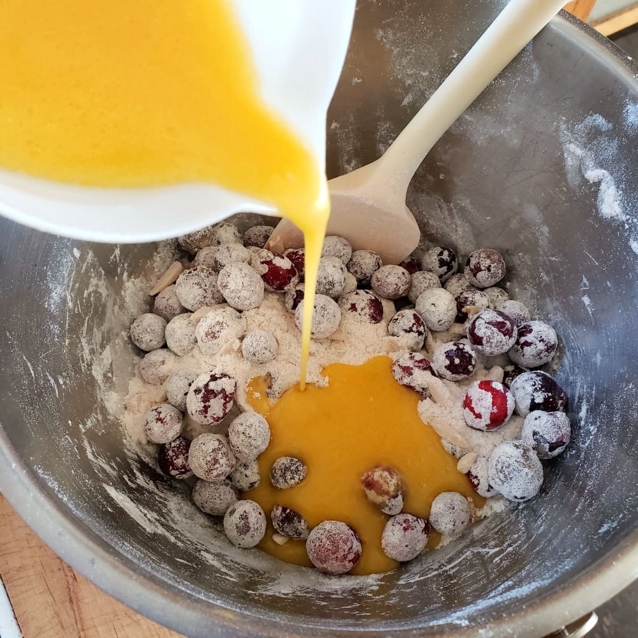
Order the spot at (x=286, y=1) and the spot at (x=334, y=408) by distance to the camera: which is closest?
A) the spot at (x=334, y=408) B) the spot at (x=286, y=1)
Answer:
B) the spot at (x=286, y=1)
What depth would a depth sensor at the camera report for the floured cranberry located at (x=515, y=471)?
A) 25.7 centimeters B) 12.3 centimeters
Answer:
A) 25.7 centimeters
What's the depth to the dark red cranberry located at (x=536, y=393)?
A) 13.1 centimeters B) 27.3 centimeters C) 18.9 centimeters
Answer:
B) 27.3 centimeters
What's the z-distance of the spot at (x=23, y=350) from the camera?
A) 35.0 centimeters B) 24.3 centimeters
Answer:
B) 24.3 centimeters
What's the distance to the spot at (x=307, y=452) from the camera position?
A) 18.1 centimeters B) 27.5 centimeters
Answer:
B) 27.5 centimeters
